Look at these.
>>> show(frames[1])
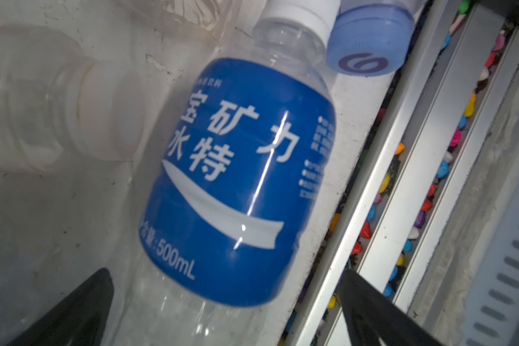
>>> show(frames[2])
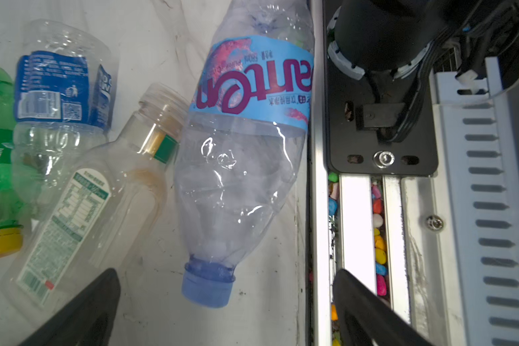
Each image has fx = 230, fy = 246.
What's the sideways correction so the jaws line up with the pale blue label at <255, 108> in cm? Right: 1.6 centimeters
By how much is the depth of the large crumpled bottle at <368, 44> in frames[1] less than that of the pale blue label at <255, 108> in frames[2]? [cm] 4.6 centimeters
